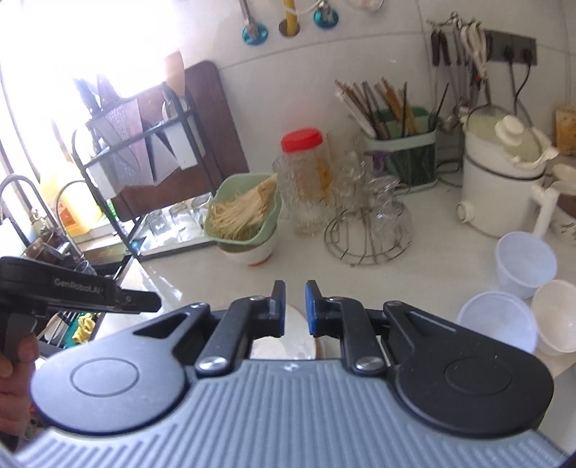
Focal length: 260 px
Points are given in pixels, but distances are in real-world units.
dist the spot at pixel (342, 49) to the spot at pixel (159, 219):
587 mm
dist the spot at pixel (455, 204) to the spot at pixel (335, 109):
335 mm
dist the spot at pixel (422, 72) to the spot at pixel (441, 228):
361 mm
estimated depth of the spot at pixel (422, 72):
489 mm
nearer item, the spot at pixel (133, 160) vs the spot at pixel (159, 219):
The spot at pixel (133, 160)
